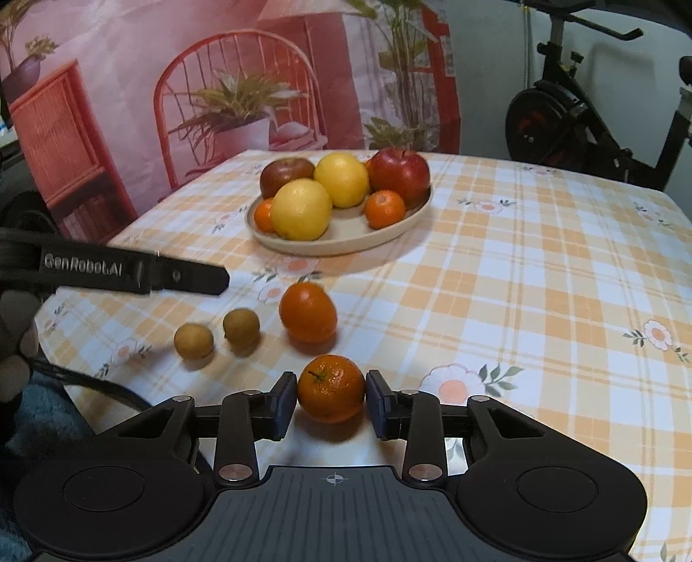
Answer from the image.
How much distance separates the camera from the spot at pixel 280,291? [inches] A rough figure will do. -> 10 inches from the camera.
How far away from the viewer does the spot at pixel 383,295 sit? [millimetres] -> The camera is 234 millimetres from the spot at pixel 383,295.
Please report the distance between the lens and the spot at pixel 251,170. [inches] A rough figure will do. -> Depth: 21 inches.
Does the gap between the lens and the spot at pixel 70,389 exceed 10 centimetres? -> yep
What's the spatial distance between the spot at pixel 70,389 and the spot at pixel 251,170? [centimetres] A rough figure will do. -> Close to 46 centimetres.
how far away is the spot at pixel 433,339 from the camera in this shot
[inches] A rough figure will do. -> That's 8 inches.
